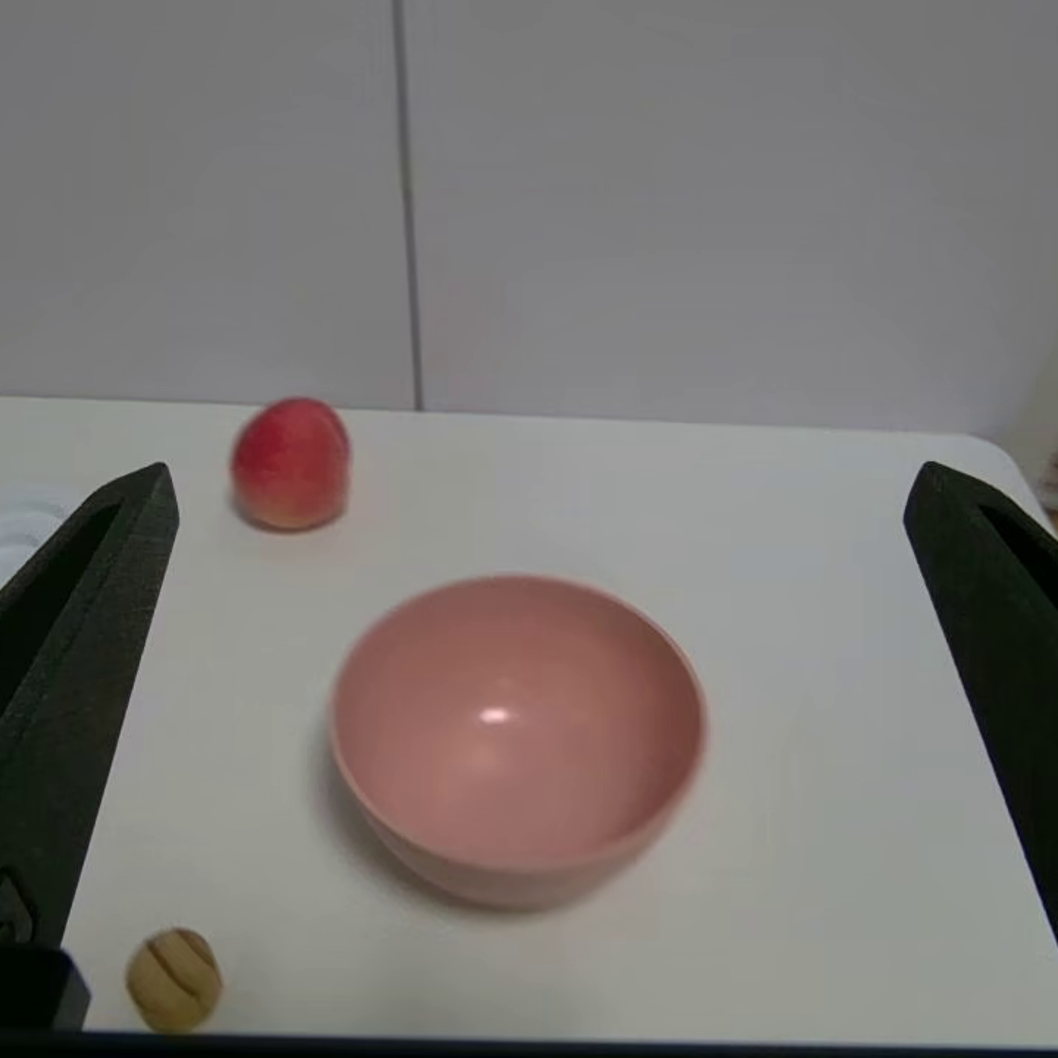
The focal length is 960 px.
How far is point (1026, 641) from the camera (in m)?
0.090
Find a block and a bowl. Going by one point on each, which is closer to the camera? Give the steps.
Block: at (174, 979), depth: about 34.9 cm
Bowl: at (520, 733), depth: about 44.1 cm
Comparison: 34.9 < 44.1
Closer: block
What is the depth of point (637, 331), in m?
0.626
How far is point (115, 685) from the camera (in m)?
0.098
